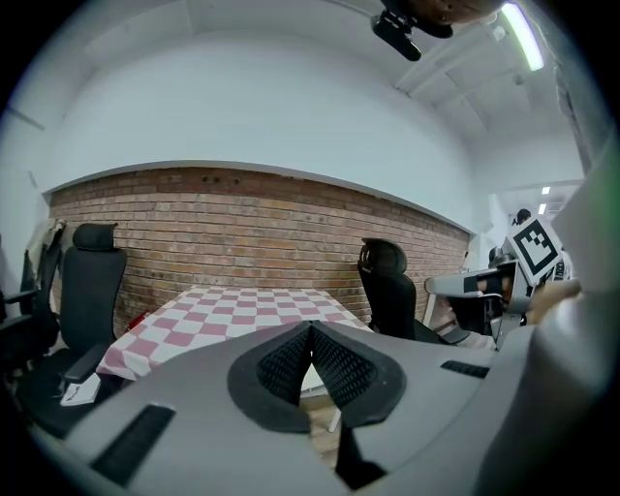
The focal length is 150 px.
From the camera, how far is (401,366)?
1.84 inches

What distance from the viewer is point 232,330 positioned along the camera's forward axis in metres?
0.40

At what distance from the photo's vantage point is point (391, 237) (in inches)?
42.71

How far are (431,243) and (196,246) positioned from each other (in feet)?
6.56

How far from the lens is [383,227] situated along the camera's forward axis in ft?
3.45

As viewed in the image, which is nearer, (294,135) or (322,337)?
(322,337)

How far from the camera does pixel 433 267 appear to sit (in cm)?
129.9

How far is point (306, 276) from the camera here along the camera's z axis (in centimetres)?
90.6

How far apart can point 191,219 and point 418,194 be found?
1620 mm

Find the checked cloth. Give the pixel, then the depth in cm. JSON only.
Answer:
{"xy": [243, 305], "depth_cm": 59.0}

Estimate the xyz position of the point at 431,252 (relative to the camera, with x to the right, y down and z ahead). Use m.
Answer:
(1.289, 0.032, 1.271)

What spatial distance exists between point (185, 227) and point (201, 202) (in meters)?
0.17

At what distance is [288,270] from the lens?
872 mm

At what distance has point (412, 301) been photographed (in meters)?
0.50

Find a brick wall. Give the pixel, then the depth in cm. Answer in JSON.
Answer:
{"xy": [243, 232], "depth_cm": 79.2}

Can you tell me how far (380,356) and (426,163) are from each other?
65.95 inches

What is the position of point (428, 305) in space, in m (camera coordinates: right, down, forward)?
(1.296, 0.610, 1.262)

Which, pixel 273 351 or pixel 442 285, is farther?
pixel 442 285

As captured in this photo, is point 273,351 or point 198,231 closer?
point 273,351
